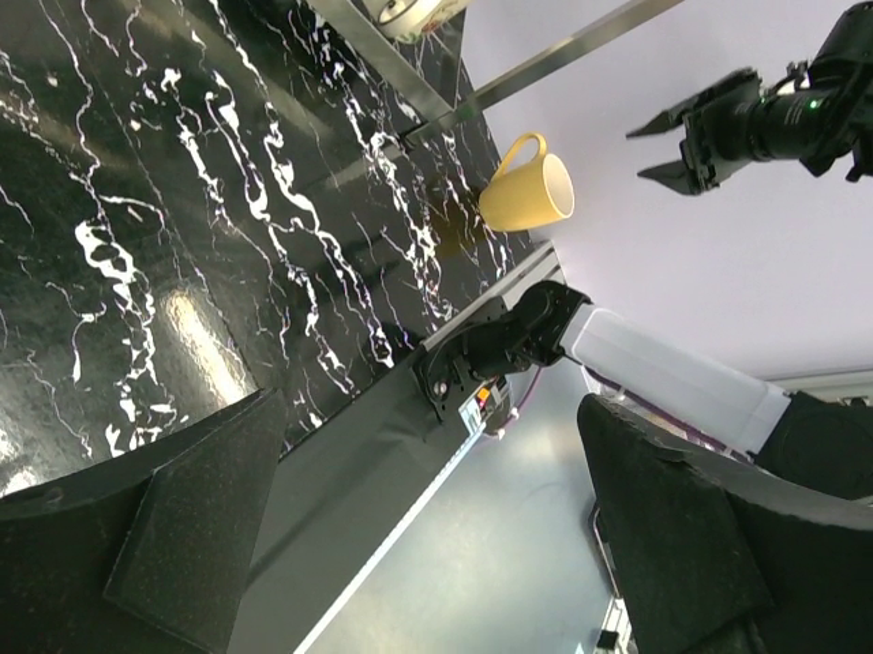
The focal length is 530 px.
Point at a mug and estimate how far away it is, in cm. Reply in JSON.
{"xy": [532, 196], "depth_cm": 63.8}
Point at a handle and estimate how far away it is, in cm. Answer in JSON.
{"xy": [538, 136], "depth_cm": 66.3}
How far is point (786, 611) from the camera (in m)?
0.064
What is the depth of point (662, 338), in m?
0.461
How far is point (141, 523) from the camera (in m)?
0.076
